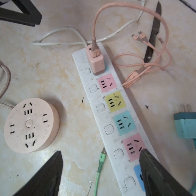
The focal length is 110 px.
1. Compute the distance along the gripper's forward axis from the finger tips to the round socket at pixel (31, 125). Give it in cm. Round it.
10cm
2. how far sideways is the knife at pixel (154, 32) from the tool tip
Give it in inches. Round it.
6in right
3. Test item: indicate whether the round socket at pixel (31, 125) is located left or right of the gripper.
left
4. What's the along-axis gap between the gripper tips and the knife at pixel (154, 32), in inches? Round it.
11in
